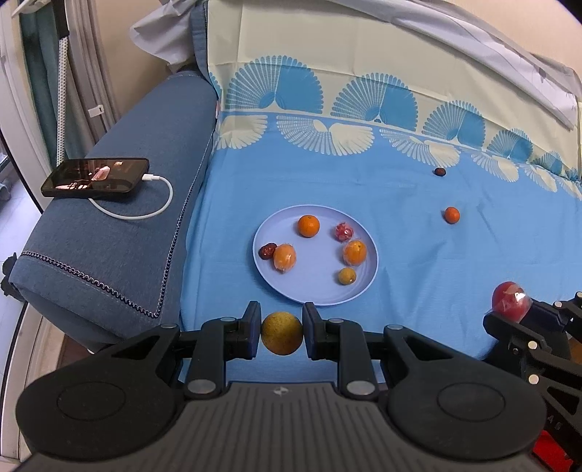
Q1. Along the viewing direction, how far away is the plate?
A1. around 15.5 inches

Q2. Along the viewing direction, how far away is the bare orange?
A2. around 17.7 inches

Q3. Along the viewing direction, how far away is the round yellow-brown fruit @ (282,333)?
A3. around 5.0 inches

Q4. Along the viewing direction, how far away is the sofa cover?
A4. around 17.2 inches

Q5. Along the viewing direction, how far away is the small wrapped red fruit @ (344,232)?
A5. around 17.5 inches

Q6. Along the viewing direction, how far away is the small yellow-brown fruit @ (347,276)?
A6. around 15.5 inches

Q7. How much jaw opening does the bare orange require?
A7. around 1.5 inches

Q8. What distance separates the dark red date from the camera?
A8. around 16.3 inches

